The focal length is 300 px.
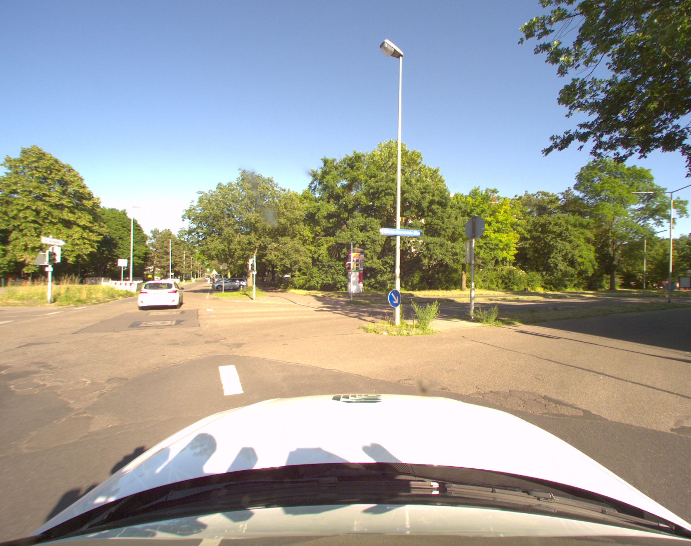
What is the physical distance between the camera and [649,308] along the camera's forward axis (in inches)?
699

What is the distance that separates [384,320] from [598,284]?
188 ft

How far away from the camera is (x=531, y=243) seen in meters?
47.5

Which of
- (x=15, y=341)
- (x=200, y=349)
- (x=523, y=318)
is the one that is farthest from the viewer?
(x=523, y=318)

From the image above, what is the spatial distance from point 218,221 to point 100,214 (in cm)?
4587

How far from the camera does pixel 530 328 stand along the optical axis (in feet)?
33.1

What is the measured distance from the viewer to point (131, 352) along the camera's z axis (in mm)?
6039

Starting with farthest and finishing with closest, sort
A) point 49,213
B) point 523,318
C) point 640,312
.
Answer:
point 49,213 > point 640,312 > point 523,318

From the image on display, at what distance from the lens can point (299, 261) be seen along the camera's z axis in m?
27.3

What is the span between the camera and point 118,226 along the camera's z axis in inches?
2226

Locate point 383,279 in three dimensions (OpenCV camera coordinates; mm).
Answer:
(4187, 755, 32665)

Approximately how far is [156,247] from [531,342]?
80.3 meters

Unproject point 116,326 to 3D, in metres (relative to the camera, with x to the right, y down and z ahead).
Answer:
(-6.96, 1.61, 9.22)

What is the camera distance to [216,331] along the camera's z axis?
8.93 m

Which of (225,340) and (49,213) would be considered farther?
(49,213)

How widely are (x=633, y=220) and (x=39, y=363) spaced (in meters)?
67.3

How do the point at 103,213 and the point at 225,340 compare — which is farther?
the point at 103,213

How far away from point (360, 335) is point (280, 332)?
2335 mm

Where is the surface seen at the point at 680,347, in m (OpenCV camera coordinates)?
(8.85, 1.95, 7.60)

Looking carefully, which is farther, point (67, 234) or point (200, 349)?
point (67, 234)

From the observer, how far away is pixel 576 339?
842 centimetres

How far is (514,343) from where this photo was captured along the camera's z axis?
7486 millimetres

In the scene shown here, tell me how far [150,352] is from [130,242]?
63216 mm
